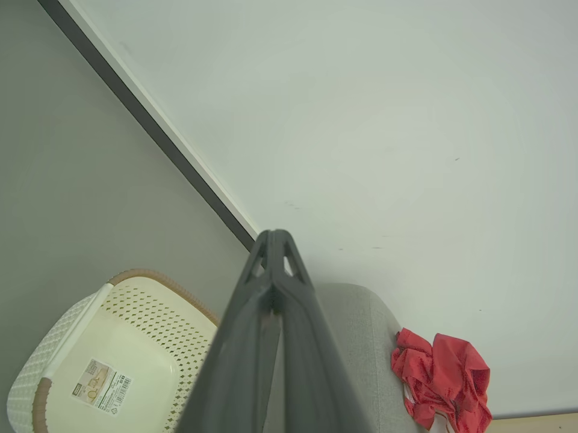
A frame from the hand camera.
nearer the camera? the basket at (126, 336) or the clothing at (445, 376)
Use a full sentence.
Between the basket at (126, 336) and the clothing at (445, 376), the lens is nearest to the basket.
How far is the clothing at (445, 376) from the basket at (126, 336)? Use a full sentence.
The distance separating the clothing at (445, 376) and the basket at (126, 336) is roughly 59.6 centimeters.
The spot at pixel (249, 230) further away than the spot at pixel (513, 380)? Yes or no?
No
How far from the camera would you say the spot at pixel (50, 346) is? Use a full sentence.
Seen from the camera, the spot at pixel (50, 346) lies at a depth of 29.0 centimeters.
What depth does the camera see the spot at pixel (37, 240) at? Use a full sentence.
In camera coordinates, the spot at pixel (37, 240) has a depth of 40.0 centimeters.
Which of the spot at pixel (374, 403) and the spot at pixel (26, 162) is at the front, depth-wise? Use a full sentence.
Between the spot at pixel (374, 403) and the spot at pixel (26, 162), the lens is nearest to the spot at pixel (26, 162).
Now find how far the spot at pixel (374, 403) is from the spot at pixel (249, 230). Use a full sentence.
The distance of the spot at pixel (249, 230) from the spot at pixel (374, 403) is about 48.9 centimeters.
